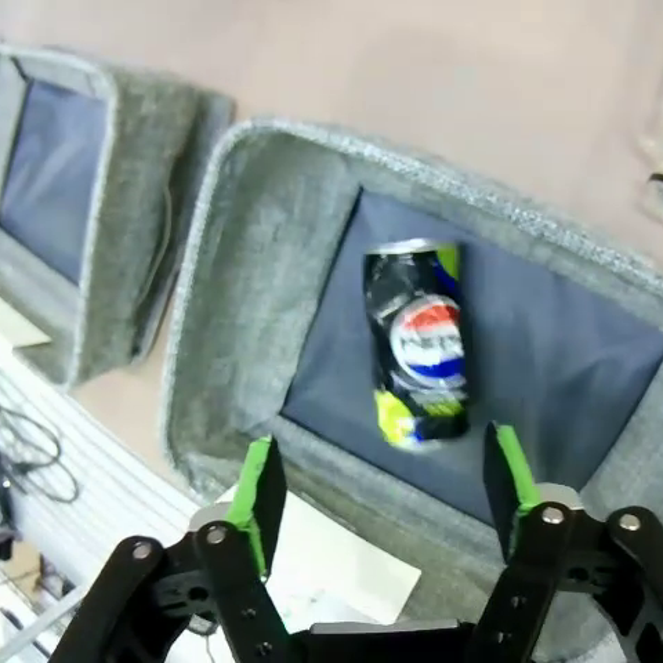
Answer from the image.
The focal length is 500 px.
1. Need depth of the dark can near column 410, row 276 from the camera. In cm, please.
~25.8 cm
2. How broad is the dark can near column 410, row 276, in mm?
~47 mm
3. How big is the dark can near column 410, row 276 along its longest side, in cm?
~11.2 cm
